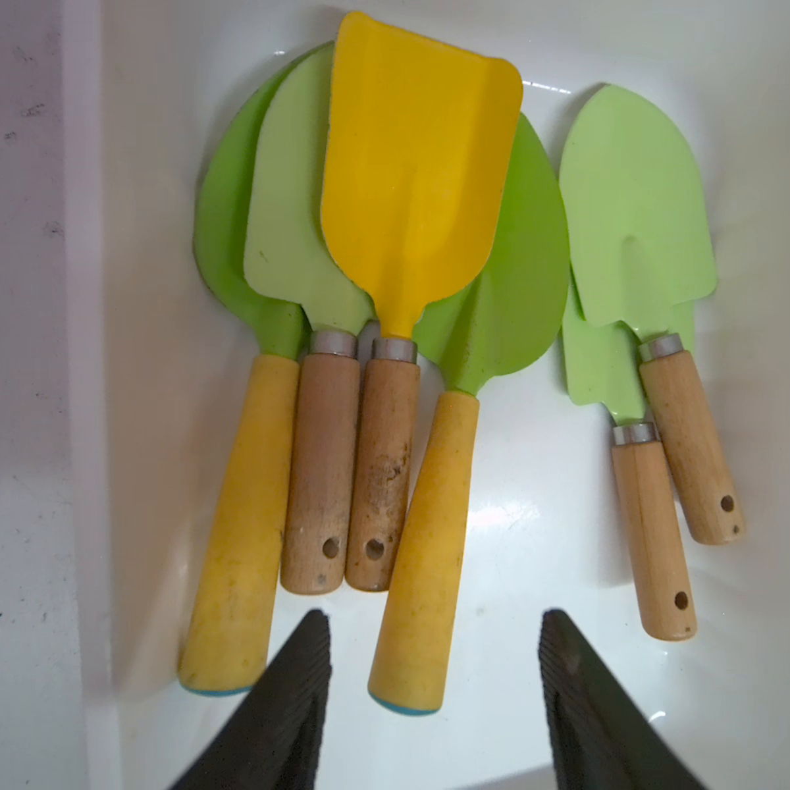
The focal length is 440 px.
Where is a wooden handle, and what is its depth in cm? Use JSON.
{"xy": [644, 489], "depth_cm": 19.4}
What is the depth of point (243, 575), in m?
0.140
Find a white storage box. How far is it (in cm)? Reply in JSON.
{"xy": [754, 72], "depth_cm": 17.8}
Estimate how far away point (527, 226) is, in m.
0.180
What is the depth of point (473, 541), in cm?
19.8
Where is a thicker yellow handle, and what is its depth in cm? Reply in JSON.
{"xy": [415, 634], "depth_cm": 14.4}
